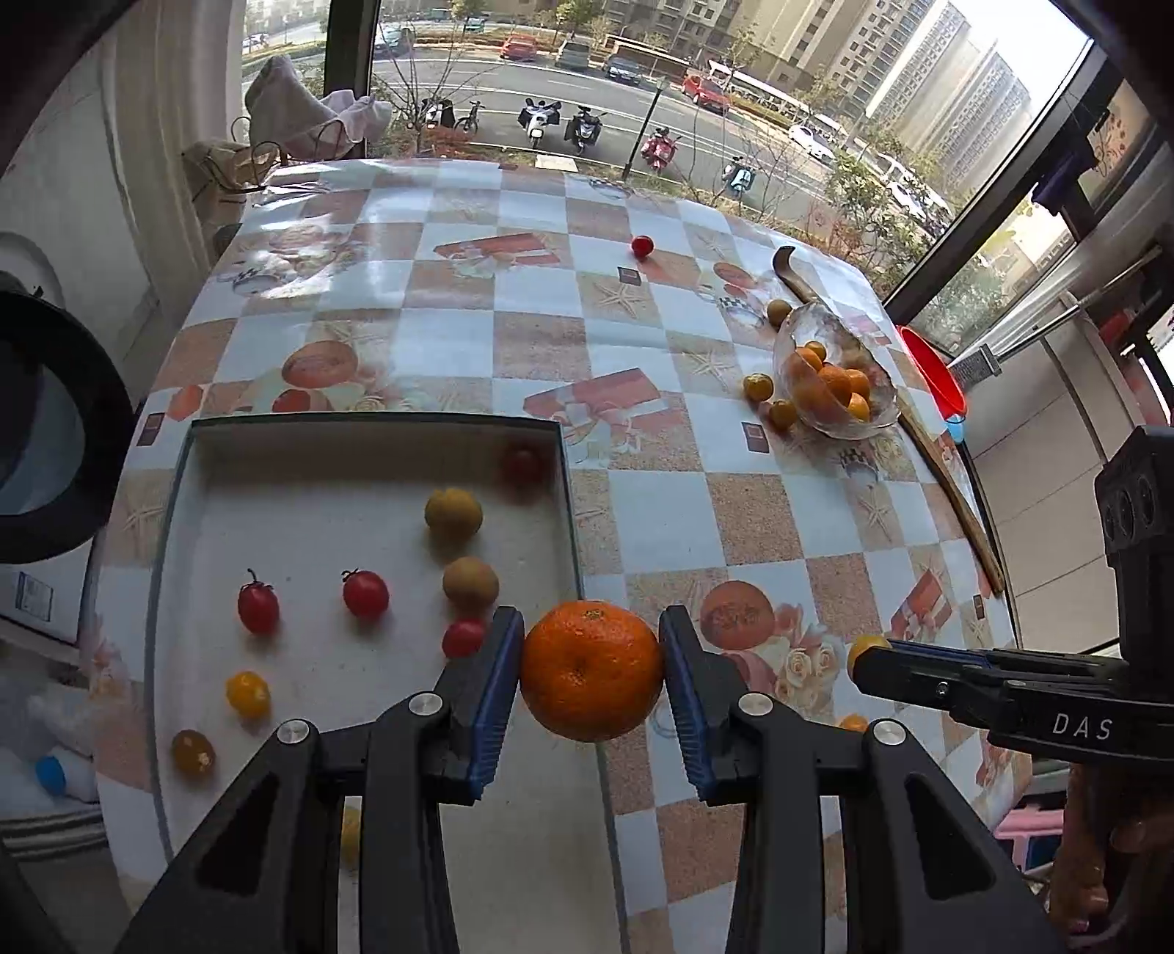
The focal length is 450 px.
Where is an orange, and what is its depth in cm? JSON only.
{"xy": [593, 674], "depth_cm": 10.4}
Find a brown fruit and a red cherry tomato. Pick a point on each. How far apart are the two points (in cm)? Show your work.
Brown fruit: at (470, 584), depth: about 19.4 cm
Red cherry tomato: at (258, 614), depth: about 15.9 cm
Gap across the image: about 9.8 cm
Depth gap = 19.4 - 15.9 = 3.5 cm
Straight-line distance = sqrt(gap across the image^2 + depth gap^2) = sqrt(9.8^2 + 3.5^2) = 10.4 cm
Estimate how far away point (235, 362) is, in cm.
22.5
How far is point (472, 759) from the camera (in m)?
0.070
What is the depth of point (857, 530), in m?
0.308
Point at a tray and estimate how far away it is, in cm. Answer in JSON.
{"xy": [299, 498], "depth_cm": 20.3}
